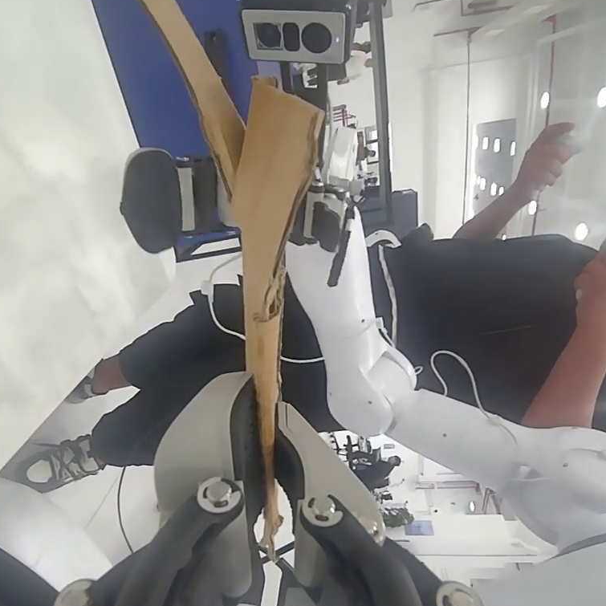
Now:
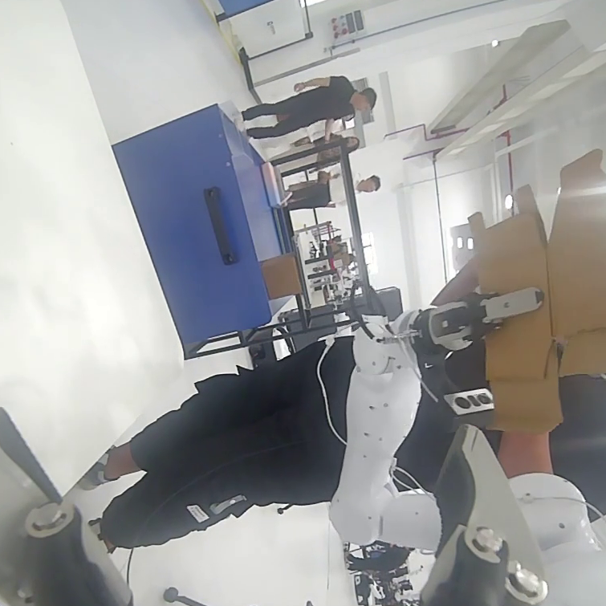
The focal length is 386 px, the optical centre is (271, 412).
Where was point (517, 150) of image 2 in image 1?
[562, 39]
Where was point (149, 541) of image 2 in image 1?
[142, 461]
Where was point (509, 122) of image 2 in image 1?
[557, 4]
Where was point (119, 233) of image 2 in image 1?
[88, 87]
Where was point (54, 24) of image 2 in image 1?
out of view
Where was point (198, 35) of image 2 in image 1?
out of view
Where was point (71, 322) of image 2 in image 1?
[20, 211]
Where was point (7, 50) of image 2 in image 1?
out of view
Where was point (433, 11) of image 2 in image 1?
out of view
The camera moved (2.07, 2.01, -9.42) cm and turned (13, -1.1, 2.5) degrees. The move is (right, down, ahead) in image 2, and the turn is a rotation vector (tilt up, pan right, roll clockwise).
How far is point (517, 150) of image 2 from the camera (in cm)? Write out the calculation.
Same point in image 1: (562, 39)
Lens distortion: too large to triangulate
Depth ≈ 558.8 cm
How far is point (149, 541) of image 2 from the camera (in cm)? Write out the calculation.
Same point in image 1: (142, 461)
Lens distortion: small
Without the rotation = (142, 461) rotated by (-13, 1.1, -2.5) degrees = (147, 560)
Parallax in y = 560 − 541 = 19 px
Pixels from centre = 560 − 412 = 148 px
Depth = (focal length × move down − pixels from centre × move ahead) ÷ parallax = (386 × 2.01 − 148 × (-9.42)) ÷ 19 = (775.86 − (-1394.16)) ÷ 19 = 2170.02 ÷ 19 = 114.2 cm
